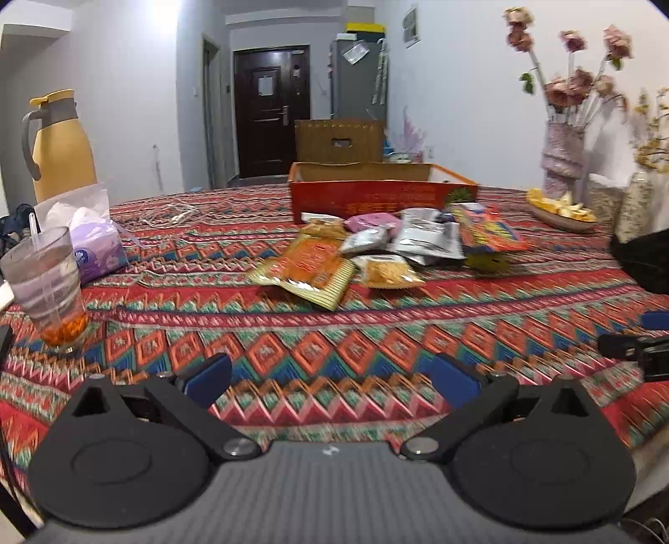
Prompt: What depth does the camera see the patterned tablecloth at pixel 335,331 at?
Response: 26.2 cm

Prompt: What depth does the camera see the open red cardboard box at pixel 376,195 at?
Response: 48.4 cm

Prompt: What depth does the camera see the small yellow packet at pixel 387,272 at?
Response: 32.3 cm

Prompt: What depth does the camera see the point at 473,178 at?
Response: 142.8 cm

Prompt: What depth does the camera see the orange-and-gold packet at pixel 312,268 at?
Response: 33.1 cm

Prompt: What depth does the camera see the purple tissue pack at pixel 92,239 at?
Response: 32.2 cm

